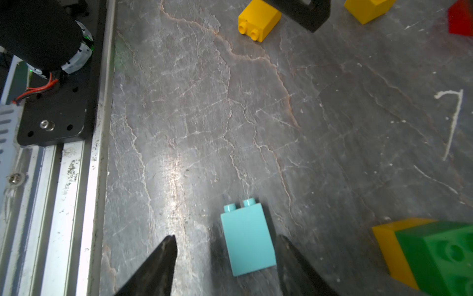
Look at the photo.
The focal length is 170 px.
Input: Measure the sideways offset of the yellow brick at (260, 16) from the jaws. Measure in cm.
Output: Estimate: 3.2 centimeters right.
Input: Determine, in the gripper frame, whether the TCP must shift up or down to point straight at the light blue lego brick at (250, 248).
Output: For pointing at the light blue lego brick at (250, 248), the required vertical shift in gripper coordinates is down.
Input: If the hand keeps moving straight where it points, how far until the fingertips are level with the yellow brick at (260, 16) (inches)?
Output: Estimated 5.8 inches.
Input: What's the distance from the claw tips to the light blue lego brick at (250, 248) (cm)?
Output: About 3.0 centimeters from the light blue lego brick at (250, 248).
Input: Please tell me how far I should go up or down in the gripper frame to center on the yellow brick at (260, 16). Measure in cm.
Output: The TCP, moving up or down in the gripper's own frame to center on the yellow brick at (260, 16), needs to go 12.5 centimeters up.
